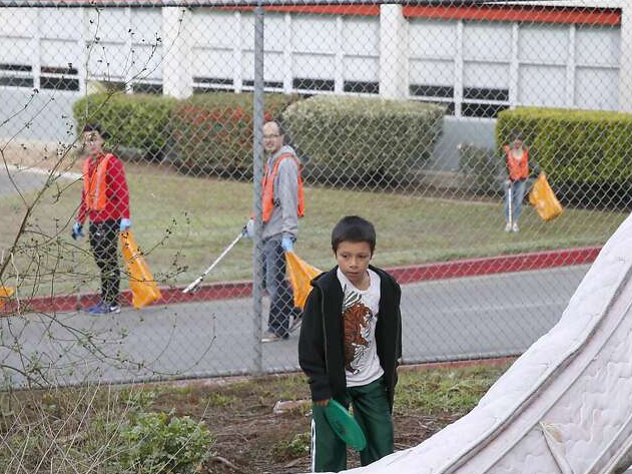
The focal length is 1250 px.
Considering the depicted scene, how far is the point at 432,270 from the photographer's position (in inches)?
498

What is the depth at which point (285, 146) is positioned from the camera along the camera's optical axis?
11449 mm

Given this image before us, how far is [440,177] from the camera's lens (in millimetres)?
13110

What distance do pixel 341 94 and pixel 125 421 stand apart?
43.6 feet

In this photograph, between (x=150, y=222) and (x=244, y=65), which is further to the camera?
(x=244, y=65)

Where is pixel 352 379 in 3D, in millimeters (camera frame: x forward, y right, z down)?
(5622, 162, 640)

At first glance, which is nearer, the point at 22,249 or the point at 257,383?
the point at 22,249

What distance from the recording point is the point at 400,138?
47.1 feet

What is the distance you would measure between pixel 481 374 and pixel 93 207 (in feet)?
11.4

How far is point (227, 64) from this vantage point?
23.5 metres

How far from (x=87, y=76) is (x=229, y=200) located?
299 inches

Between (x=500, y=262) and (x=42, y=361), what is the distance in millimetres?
5997

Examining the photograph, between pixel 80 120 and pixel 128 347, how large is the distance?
214 centimetres

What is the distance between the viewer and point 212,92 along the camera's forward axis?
17.1 meters

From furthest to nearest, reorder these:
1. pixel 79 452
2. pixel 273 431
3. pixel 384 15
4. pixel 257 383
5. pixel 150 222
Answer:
pixel 384 15
pixel 150 222
pixel 257 383
pixel 273 431
pixel 79 452

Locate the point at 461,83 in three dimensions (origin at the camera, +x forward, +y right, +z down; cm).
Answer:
(1953, 227, -239)

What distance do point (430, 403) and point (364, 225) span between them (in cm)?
285

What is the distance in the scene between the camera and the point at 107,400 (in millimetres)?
6139

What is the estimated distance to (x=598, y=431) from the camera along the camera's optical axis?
13.3ft

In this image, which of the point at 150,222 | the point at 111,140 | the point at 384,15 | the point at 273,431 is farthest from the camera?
the point at 384,15

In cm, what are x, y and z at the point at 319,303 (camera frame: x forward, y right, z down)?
(551, 1, 29)

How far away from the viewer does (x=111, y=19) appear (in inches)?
938

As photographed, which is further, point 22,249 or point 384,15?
point 384,15
